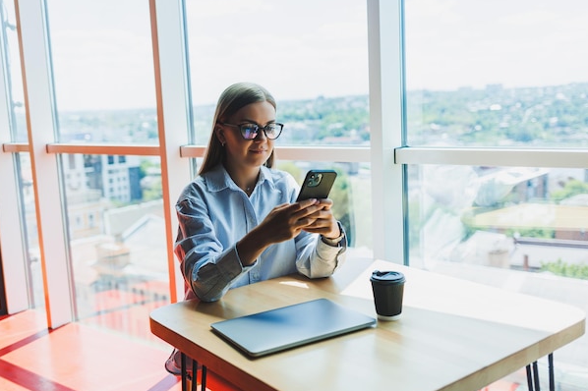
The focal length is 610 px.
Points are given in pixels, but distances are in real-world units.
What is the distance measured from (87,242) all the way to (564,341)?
3.10 meters

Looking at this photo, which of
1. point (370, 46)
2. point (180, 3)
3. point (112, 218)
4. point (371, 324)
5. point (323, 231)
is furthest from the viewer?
point (112, 218)

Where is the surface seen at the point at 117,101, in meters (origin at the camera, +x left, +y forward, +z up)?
(0.97, 3.39, 0.52)

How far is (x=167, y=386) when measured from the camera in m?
2.82

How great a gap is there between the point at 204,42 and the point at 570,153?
71.4 inches

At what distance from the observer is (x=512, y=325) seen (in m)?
1.30

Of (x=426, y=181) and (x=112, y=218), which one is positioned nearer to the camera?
(x=426, y=181)

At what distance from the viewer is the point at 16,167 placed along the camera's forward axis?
412 centimetres

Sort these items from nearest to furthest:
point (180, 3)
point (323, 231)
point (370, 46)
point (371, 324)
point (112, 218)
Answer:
point (371, 324)
point (323, 231)
point (370, 46)
point (180, 3)
point (112, 218)

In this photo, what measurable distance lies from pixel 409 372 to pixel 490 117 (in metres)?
1.27

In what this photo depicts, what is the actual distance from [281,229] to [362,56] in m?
1.15

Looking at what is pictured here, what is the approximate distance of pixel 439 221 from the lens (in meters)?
2.30

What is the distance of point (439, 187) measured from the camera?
89.4 inches

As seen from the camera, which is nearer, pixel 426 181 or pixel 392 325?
pixel 392 325

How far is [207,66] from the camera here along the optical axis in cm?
300

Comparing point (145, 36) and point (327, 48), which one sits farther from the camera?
point (145, 36)

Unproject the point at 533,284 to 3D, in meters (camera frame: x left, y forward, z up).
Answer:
(-0.81, 2.08, -0.30)

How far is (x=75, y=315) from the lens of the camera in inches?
154

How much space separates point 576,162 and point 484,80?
441mm

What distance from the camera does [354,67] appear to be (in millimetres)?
2445

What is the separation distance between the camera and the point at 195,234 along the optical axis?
1675 mm

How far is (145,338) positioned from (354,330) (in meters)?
2.39

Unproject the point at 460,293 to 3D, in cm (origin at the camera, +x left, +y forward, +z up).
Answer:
(-42, 153, -24)
